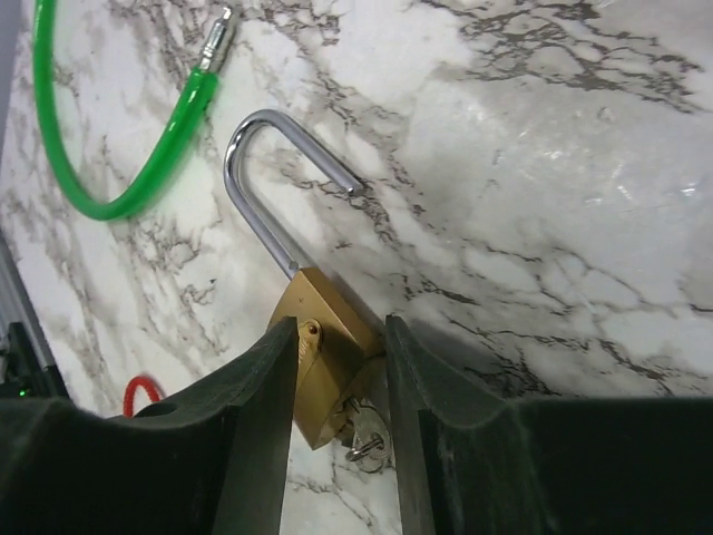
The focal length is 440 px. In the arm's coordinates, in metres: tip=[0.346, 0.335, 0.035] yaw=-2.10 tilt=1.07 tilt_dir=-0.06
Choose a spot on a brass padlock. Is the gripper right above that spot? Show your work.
Brass padlock: at (340, 348)
Going straight down, the gripper lands at: (343, 327)
Error right in the picture ≈ -0.001 m
Error up in the picture ≈ -0.008 m
Picture right, in the arm's axes = (cos(yaw), sin(yaw)) = (cos(-2.10), sin(-2.10)) = (-0.505, -0.863)
Picture up, in the arm's axes = (-sin(yaw), cos(yaw)) = (0.863, -0.505)
Move = error right × picture right + error up × picture up = -0.001 × (-0.505, -0.863) + (-0.008) × (0.863, -0.505) = (-0.006, 0.005) m
New position = tip + move = (0.346, 0.335) + (-0.006, 0.005) = (0.340, 0.340) m
Length of the move = √((-0.006)² + 0.005²) = 0.008 m
Lined up (within 0.02 m)? 0.008 < 0.02, so yes
